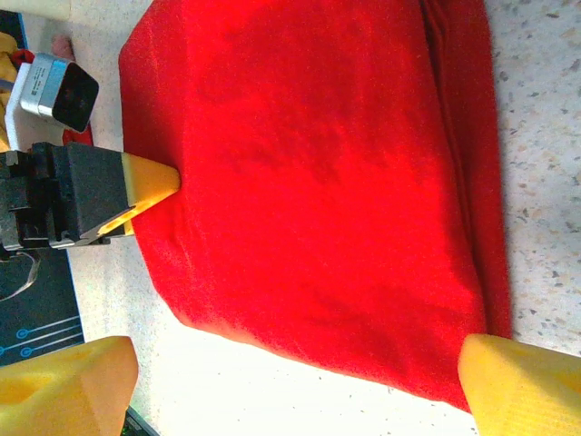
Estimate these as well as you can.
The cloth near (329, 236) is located 0.081 m from the end effector's fingertips.
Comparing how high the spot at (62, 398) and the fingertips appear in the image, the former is lower.
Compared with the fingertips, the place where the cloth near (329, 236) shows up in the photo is higher.
